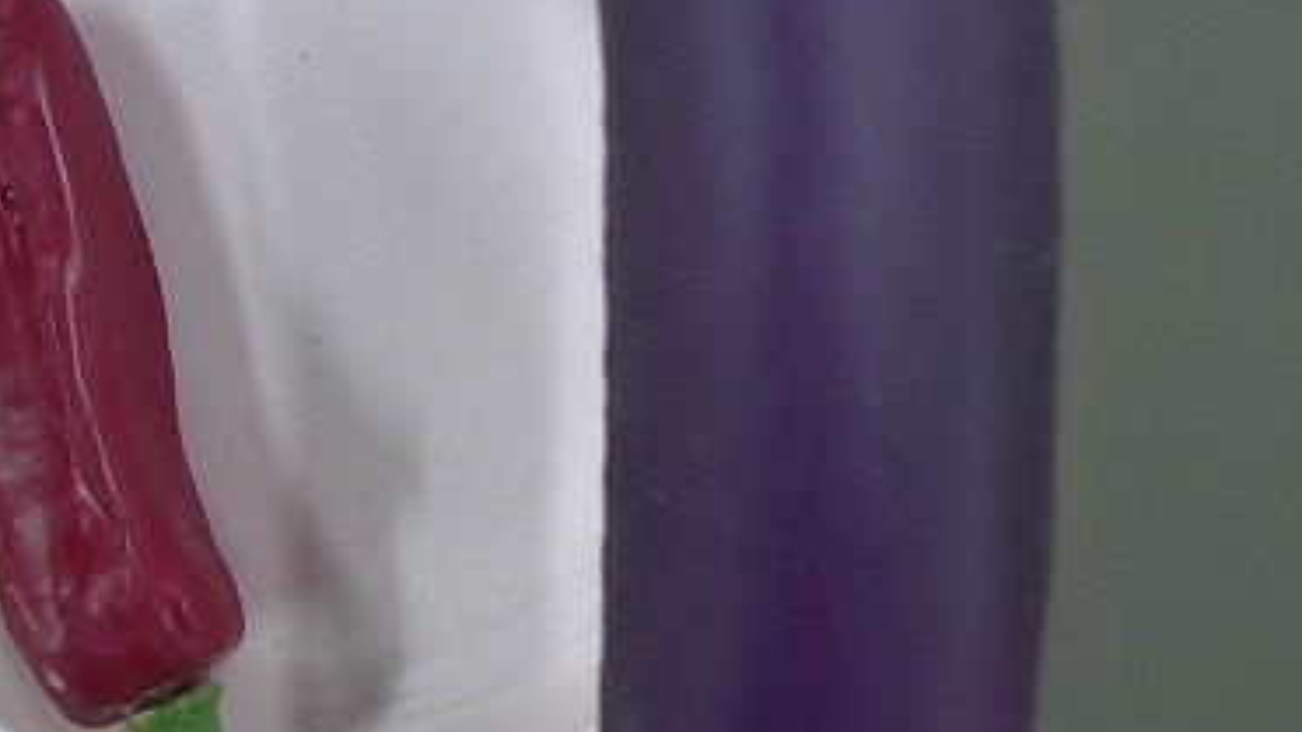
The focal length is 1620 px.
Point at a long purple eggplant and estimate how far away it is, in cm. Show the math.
Pixel: (817, 278)
Edge pixels: (608, 241), (1060, 231)
Apparent size = √((1060 − 608)² + (241 − 231)²) = 452 px
Physical size ≈ 2.4 cm
Distance from the camera = focal length × physical size / apparent size = 1620 × 2.4 / 452 = 8.6 cm
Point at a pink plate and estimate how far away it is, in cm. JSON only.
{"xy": [379, 33], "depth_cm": 30.3}
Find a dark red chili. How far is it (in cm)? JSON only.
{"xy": [64, 376], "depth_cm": 30.2}
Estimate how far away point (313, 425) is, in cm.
31.3
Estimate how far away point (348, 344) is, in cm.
31.0
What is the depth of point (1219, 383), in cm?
27.4
